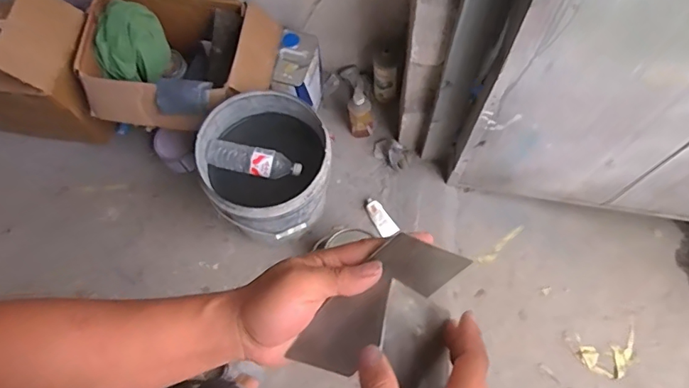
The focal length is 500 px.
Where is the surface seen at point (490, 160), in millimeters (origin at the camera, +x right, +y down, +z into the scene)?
(378, -87, 1287)

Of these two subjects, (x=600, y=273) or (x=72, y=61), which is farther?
(x=600, y=273)

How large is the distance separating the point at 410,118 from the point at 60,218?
1.068 metres

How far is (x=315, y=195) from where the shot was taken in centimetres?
112.8

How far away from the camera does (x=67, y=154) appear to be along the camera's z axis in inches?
60.82

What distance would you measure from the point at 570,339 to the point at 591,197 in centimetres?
40.7

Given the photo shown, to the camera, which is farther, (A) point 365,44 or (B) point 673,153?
(A) point 365,44

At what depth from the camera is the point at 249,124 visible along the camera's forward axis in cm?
141.1

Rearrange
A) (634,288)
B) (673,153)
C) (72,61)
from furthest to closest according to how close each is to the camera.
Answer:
(634,288) > (72,61) > (673,153)

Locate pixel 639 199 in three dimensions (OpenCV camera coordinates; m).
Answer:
(0.820, 0.015, 1.381)

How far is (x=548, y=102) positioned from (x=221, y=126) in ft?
2.441

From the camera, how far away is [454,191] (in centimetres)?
151.0

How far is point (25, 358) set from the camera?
32.4 centimetres

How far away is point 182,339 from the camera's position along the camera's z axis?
342 mm

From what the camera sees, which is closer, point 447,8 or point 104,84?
point 447,8

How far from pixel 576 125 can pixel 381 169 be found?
1.937 feet

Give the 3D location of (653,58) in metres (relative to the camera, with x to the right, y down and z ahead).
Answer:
(0.548, -0.240, 0.881)

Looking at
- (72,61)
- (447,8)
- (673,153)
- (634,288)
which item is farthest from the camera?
(634,288)

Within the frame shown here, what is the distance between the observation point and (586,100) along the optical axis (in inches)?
39.78

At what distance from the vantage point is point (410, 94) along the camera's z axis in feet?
4.256

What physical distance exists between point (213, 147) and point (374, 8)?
60.5cm

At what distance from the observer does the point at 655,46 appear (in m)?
0.851

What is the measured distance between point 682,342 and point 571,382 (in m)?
0.404
